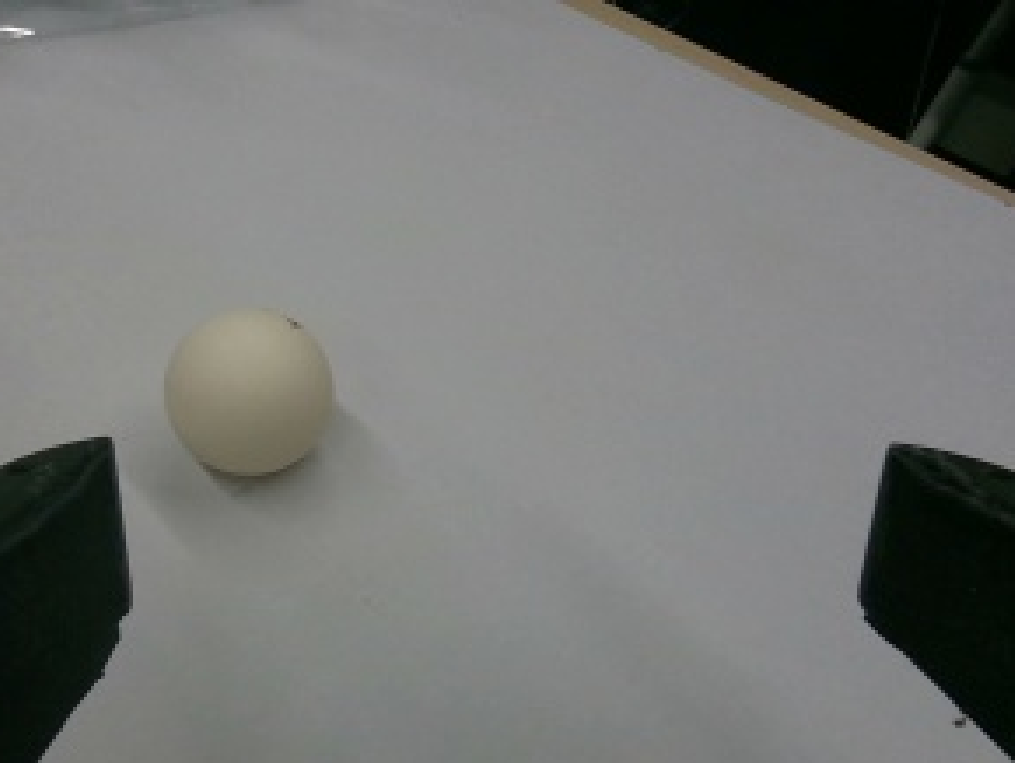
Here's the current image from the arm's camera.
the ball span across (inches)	1.5
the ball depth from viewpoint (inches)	6.6
